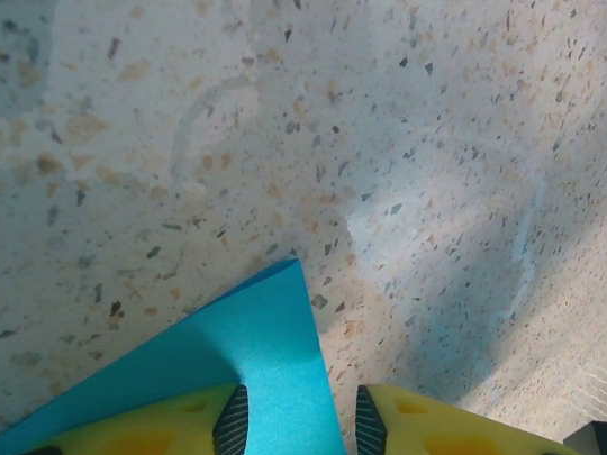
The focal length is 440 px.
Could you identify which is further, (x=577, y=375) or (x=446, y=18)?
(x=577, y=375)

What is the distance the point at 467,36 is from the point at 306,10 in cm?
4.6

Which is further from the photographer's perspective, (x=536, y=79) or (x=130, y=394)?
(x=536, y=79)

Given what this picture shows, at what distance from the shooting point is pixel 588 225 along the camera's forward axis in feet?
0.634

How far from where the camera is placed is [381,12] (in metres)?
0.081

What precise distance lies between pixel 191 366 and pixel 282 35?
0.060 metres

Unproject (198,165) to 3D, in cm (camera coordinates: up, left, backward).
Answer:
(1.0, 1.6, -6.9)

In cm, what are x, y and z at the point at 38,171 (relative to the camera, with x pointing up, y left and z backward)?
(0.7, 3.4, -5.5)

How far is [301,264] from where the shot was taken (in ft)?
0.296

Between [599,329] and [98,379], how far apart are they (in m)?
0.305

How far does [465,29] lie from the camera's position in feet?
0.321

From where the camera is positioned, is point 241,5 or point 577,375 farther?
point 577,375

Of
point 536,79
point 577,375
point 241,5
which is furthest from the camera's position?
point 577,375

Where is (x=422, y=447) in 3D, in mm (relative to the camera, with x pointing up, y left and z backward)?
(-32, -17, -62)

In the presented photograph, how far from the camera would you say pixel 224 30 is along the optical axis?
0.211 feet

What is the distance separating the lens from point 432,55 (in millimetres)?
94

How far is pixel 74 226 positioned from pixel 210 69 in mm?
30

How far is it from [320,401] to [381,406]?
0.125ft

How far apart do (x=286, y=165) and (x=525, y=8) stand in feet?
0.254

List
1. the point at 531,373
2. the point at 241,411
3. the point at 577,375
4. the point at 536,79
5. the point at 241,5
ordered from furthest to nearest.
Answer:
the point at 577,375
the point at 531,373
the point at 536,79
the point at 241,411
the point at 241,5

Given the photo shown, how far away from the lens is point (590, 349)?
0.281 m

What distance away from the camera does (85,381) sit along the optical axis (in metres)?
0.068

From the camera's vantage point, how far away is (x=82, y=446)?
2.39 inches
